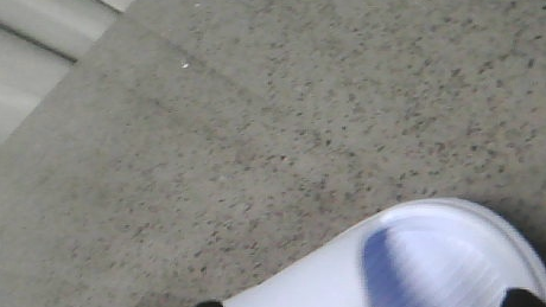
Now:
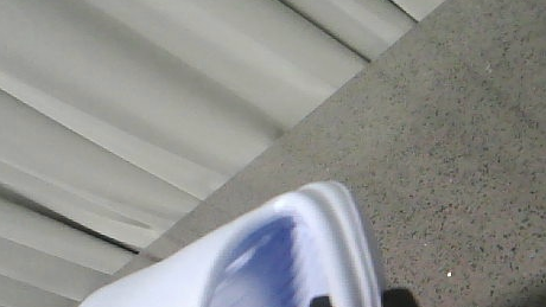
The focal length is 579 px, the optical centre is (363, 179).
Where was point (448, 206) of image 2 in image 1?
[150, 224]
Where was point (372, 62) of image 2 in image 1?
[78, 61]
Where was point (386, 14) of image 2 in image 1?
[81, 6]
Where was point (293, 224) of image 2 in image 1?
moved
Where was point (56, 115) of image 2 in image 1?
out of view
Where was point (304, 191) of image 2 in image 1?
moved
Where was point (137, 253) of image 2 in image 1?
out of view
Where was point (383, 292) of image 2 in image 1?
on the gripper
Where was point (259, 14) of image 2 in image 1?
out of view
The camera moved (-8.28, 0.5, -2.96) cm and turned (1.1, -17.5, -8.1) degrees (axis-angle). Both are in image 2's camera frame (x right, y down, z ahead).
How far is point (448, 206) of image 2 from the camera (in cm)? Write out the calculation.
Match in image 1: (150, 224)
Lens distortion: small
With the camera's turn undone = (150, 224) rotated by (-1.1, 17.5, 8.1) degrees = (330, 216)
Disparity in x = 330 − 448 = -118 px
Pixels from centre = 330 − 363 = -33 px
Depth = (focal length × move right − pixels from centre × move ahead) / disparity = (579 × (-8.28) − (-33) × (-2.96)) / (-118) = (-4794.12 − 97.68) / (-118) = -4891.8 / (-118) = 41.5 cm
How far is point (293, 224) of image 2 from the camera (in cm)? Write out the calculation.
Match in image 1: it moved, so can't triangulate
Depth by eye ≈ 15.0 cm
